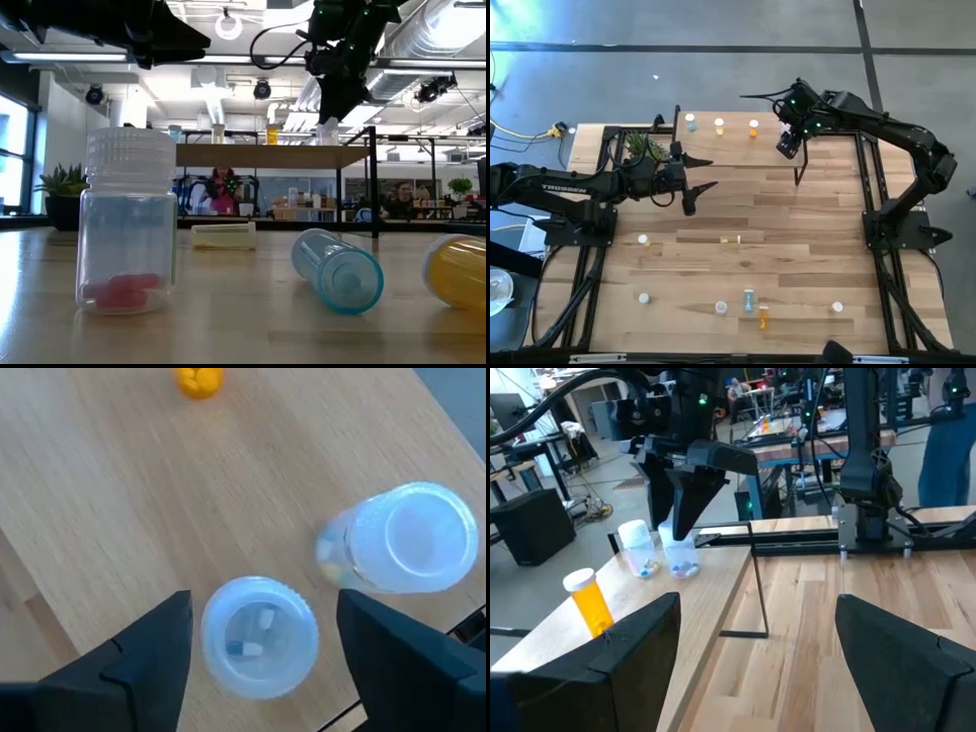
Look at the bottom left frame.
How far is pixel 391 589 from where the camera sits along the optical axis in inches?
4.57

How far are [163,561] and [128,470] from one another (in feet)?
0.144

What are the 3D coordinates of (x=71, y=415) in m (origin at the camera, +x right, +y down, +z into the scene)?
(-0.078, -0.061, 0.165)

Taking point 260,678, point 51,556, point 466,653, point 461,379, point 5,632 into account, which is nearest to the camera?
point 466,653

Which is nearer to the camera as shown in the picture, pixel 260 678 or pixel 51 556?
pixel 260 678

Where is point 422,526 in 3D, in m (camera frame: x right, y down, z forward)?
(0.051, -0.007, 0.106)

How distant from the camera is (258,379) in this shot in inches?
6.95

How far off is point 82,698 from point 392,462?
165 mm

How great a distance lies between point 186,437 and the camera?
171 mm

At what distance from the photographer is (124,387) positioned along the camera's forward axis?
17.1 cm

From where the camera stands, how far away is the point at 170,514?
0.164 metres

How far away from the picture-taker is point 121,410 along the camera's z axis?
170 mm

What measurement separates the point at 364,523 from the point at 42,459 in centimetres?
13.8

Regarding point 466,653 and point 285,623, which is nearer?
point 466,653

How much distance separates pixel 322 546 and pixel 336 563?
0.050 ft

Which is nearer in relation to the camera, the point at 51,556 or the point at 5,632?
the point at 51,556

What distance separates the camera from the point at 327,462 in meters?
0.172

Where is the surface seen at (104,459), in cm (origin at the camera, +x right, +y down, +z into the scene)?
(-6.2, -4.0, 16.4)

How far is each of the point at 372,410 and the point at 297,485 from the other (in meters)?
0.050

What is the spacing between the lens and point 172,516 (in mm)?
164

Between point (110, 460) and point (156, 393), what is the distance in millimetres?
39

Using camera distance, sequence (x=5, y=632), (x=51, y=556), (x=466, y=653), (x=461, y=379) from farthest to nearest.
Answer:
(x=461, y=379)
(x=5, y=632)
(x=51, y=556)
(x=466, y=653)

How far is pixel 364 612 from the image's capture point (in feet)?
0.292
